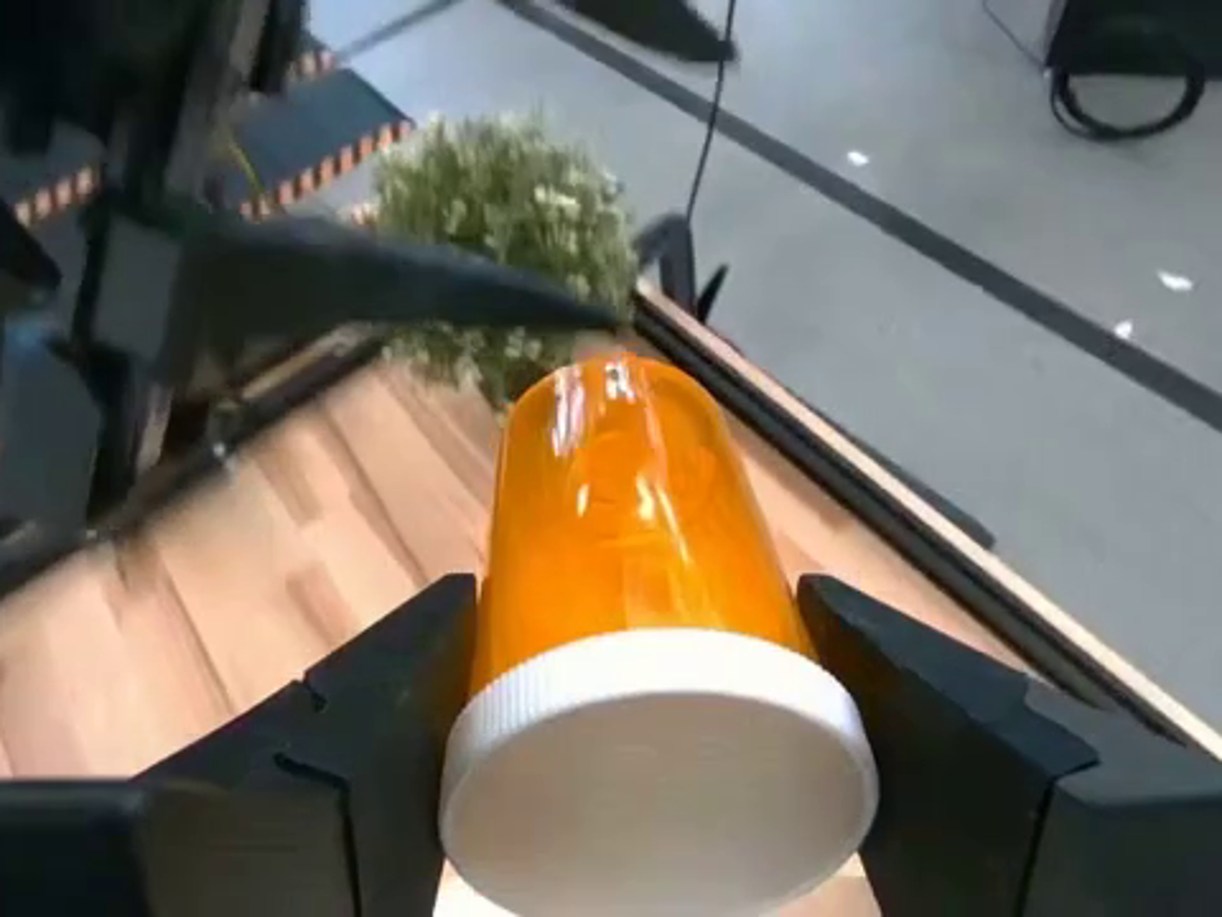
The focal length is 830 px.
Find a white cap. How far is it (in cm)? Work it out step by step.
Location: (663, 790)
Opposite edges: (446, 773), (874, 773)
Apparent size = 874 - 446 = 428 px
Real size ≈ 4.3 cm
Distance from the camera = focal length × real size / apparent size = 830 × 4.3 / 428 = 8.3 cm
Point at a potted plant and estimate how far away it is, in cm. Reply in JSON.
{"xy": [500, 192], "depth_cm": 46.3}
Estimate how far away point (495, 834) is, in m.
0.09
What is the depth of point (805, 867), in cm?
9.0
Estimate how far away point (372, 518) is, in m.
0.59
